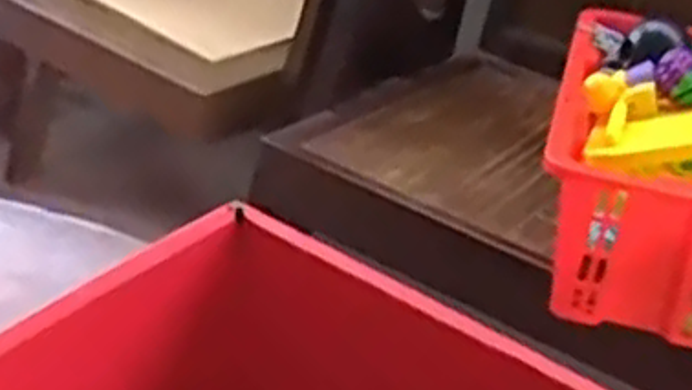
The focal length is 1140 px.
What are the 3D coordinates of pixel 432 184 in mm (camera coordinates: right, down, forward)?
(89, -11, 1154)

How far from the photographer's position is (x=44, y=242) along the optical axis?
71.1cm

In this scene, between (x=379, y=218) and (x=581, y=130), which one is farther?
(x=379, y=218)

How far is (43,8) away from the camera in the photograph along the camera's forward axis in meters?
1.46

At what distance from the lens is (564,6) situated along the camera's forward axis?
1304mm

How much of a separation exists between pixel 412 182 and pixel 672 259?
1.071 feet

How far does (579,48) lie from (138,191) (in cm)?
75.5

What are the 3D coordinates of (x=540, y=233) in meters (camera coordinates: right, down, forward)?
(0.183, 0.036, 1.056)

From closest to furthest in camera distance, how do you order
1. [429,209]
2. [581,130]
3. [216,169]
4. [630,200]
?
[630,200], [581,130], [429,209], [216,169]

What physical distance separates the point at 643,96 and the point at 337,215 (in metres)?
0.32

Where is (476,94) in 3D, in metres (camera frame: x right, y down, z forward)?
(0.156, -0.120, 1.352)

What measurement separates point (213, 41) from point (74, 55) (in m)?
0.17

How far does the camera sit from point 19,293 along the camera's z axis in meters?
0.67

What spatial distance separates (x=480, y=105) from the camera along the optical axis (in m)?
1.33

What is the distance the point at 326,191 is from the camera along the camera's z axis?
113.8cm

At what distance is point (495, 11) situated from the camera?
139.1 cm

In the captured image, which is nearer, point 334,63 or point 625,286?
point 625,286

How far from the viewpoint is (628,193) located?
87.3cm

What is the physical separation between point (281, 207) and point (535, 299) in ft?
1.02

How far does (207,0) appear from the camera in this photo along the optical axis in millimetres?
1513

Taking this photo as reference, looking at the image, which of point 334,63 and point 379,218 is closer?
point 379,218

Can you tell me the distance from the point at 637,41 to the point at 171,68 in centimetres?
53.6

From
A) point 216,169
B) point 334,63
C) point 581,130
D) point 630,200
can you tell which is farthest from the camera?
point 216,169
